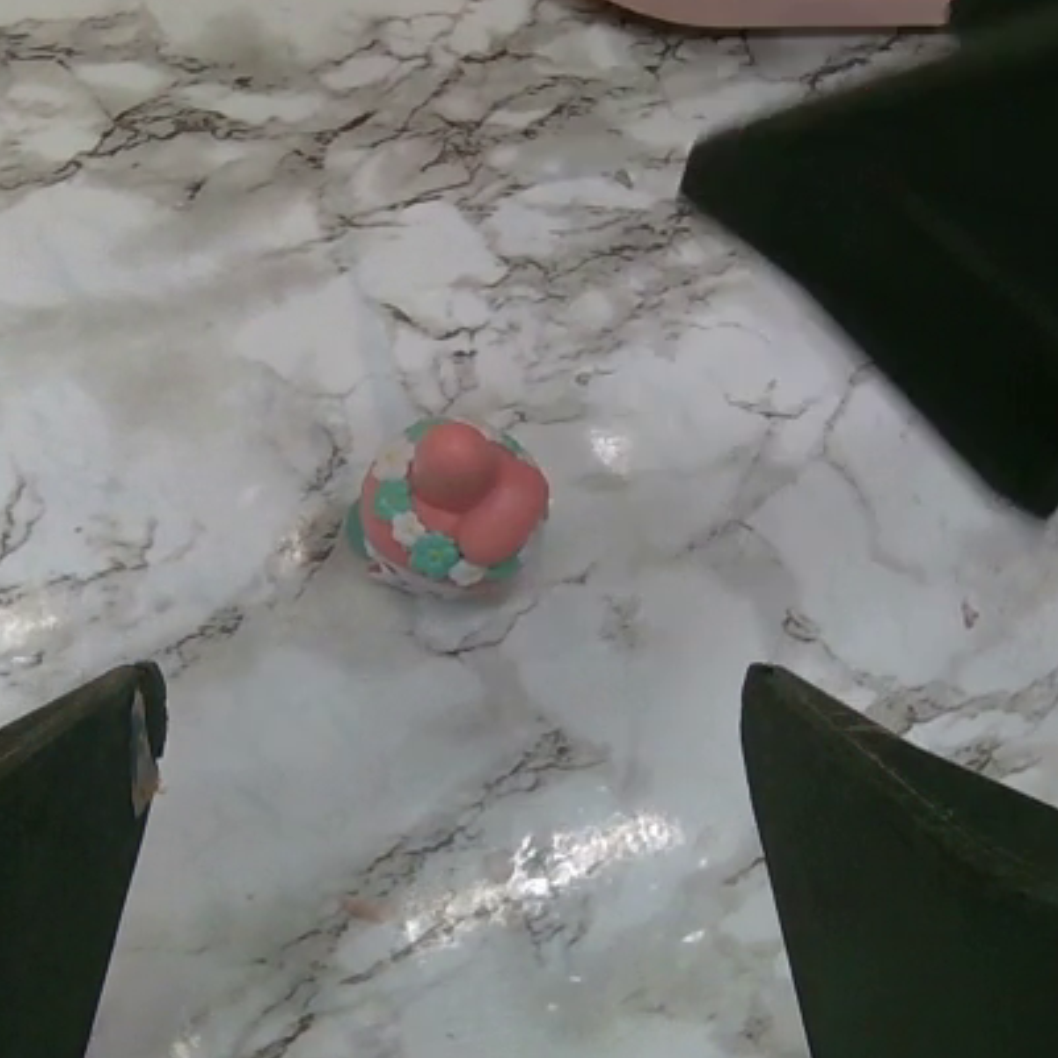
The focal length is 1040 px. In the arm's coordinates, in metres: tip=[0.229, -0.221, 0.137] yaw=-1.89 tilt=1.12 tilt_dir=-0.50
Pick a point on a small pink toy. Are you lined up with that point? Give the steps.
Small pink toy: pixel (452, 505)
Where the gripper would land if it went straight down: (298, 735)
Offset right in the image ≈ 0.021 m
Offset up in the image ≈ 0.046 m
Image right, in the arm's axes = (cos(yaw), sin(yaw)) = (cos(-1.89), sin(-1.89)) = (-0.314, -0.949)
Image up, in the arm's axes = (-sin(yaw), cos(yaw)) = (0.949, -0.314)
Move = offset right × image right + offset up × image up = 0.021 × (-0.314, -0.949) + 0.046 × (0.949, -0.314) = (0.037, -0.034) m
New position = tip + move = (0.229, -0.221) + (0.037, -0.034) = (0.266, -0.255) m
Length of the move = √(0.037² + (-0.034)²) = 0.050 m
Lined up (within 0.02 m)? 0.050 ≥ 0.02, so no
